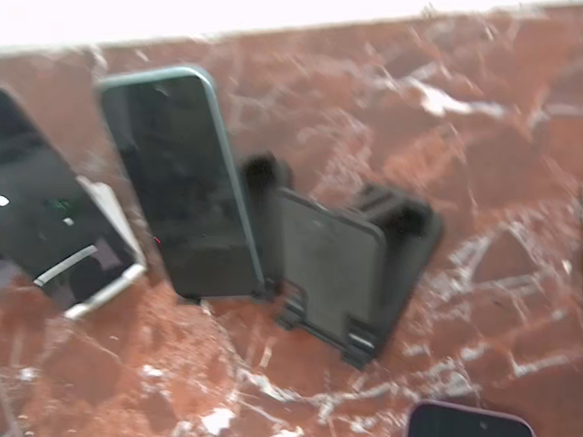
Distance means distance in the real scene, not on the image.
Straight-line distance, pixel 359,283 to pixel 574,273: 15.0 centimeters.
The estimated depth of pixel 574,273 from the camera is 29.9 centimeters.
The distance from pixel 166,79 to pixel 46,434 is 25.9 centimeters.
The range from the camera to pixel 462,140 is 37.6 centimeters.
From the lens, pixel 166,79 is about 26.5 centimeters away.
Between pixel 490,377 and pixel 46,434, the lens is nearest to pixel 490,377.
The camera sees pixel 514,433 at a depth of 25.2 centimeters.
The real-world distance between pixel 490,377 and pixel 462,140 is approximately 17.7 centimeters.
